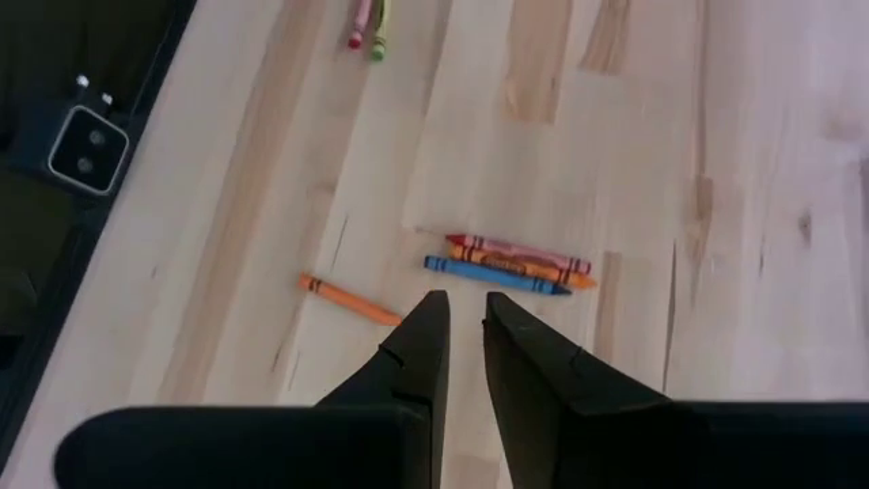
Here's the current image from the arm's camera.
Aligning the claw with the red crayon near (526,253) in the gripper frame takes 5 cm to the right and 5 cm down.
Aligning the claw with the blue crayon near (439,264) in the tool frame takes 1 cm to the left and 5 cm down.
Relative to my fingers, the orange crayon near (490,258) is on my right.
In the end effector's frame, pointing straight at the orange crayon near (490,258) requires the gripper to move down.
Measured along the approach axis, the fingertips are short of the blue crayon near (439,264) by 15 cm.
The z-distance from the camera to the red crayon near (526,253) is 27 cm.
